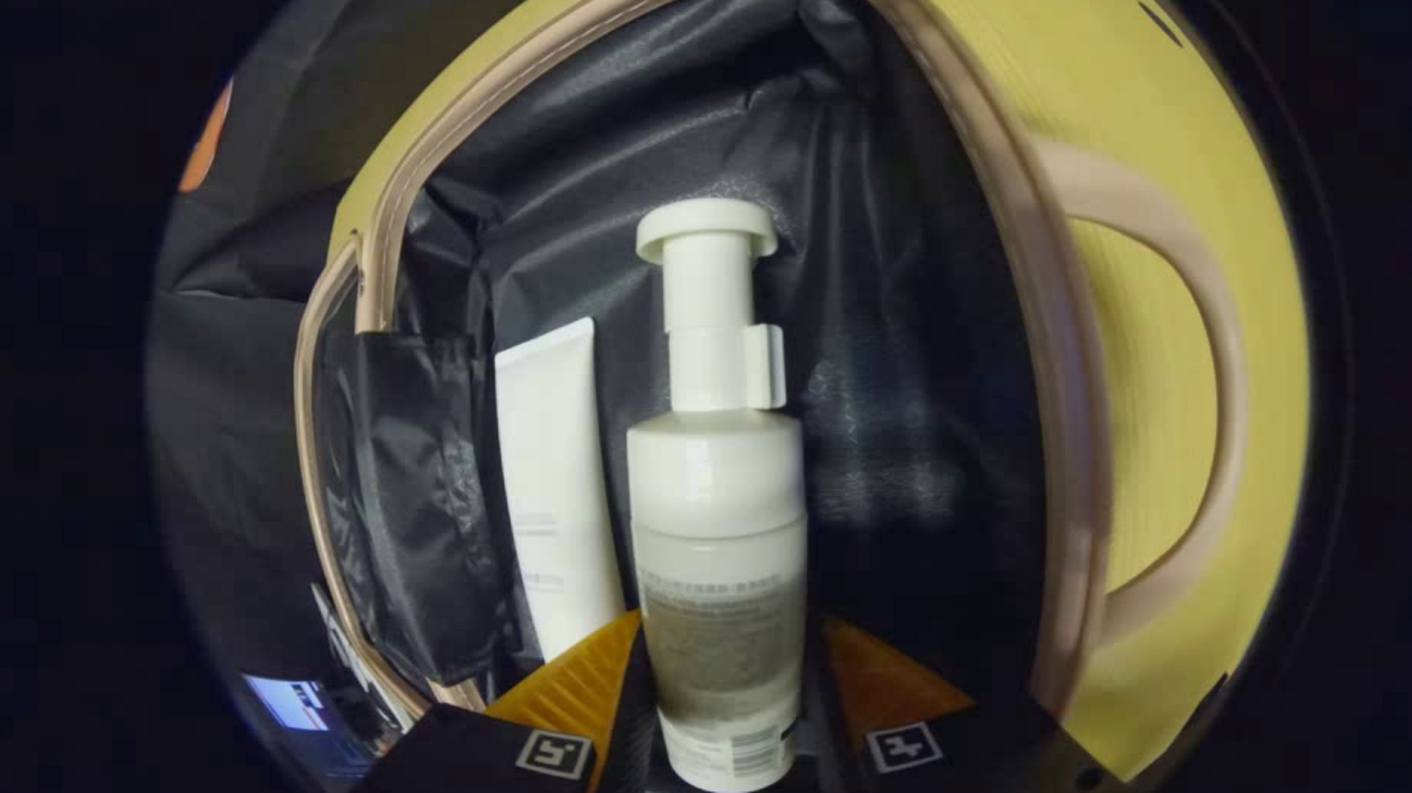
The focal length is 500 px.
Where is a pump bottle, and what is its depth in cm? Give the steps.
Location: (717, 509)
Edges: (629, 500), (804, 494)
Span in the image = √((804 − 629)² + (500 − 494)²) = 175 px
True span ≈ 3.9 cm
Depth = focal length × true span / span in the image = 500 × 3.9 / 175 = 11.1 cm
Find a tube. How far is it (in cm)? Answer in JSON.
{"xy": [555, 477], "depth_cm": 19.7}
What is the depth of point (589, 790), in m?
0.061
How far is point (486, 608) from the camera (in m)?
0.230
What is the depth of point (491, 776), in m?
0.058
